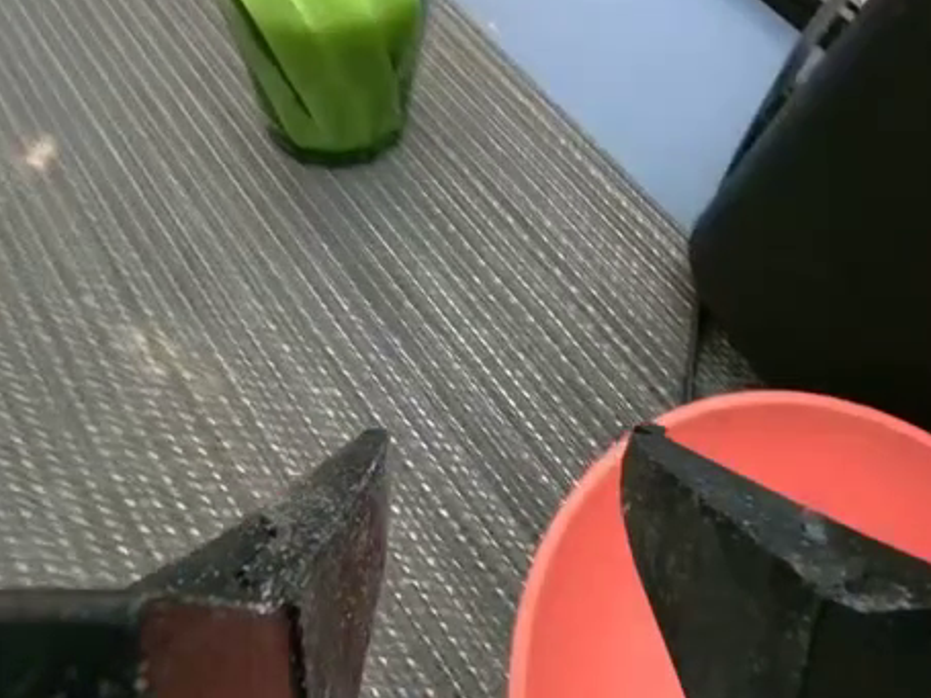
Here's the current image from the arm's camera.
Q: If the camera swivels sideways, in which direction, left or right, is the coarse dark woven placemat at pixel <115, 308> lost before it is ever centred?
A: right
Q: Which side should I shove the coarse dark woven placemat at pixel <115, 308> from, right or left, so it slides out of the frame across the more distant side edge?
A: left
